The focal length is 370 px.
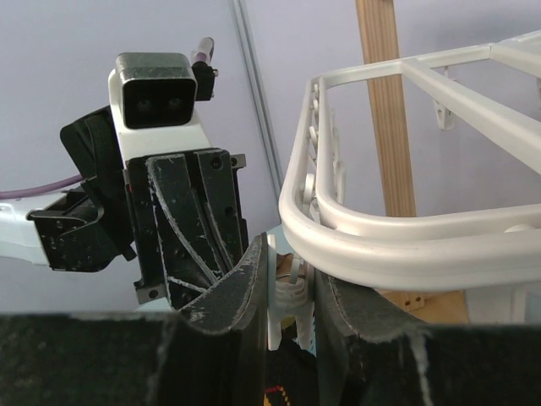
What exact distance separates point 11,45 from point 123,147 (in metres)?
0.665

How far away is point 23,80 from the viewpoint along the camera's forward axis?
0.725m

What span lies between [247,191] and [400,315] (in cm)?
103.6

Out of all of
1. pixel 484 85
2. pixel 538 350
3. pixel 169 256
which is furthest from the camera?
pixel 484 85

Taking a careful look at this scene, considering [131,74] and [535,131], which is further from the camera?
[131,74]

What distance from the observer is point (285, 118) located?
3.302ft

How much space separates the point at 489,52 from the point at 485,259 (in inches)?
12.48

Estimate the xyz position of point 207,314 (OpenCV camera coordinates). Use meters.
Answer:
(-0.013, 0.022, 0.075)

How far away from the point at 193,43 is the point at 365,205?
58.2cm

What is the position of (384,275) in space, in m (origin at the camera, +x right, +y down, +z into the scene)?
(0.027, 0.017, 0.084)

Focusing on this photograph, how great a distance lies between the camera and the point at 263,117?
1.053m

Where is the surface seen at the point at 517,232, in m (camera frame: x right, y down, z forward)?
(0.058, 0.007, 0.081)

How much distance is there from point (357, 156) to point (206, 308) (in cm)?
81.3

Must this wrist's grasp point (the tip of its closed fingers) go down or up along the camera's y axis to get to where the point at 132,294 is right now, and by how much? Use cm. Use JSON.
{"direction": "down", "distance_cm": 21.6}

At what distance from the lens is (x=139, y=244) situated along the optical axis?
23.0 cm

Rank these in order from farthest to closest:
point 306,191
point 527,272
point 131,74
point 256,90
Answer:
1. point 256,90
2. point 131,74
3. point 306,191
4. point 527,272

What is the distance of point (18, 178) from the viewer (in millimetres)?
755

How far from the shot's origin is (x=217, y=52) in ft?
3.102

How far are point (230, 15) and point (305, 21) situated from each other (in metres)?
0.239

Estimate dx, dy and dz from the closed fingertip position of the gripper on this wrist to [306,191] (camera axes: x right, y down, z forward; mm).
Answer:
(3, -21, -19)

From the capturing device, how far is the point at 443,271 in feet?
0.260

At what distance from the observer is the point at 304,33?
82.8 cm

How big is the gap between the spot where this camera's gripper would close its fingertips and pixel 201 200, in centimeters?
9.0

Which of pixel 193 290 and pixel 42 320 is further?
pixel 193 290

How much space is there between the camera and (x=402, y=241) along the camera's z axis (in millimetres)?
87

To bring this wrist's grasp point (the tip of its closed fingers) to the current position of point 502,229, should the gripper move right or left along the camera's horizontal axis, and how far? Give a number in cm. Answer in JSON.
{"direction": "right", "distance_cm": 4.8}

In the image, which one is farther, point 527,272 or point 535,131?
point 535,131
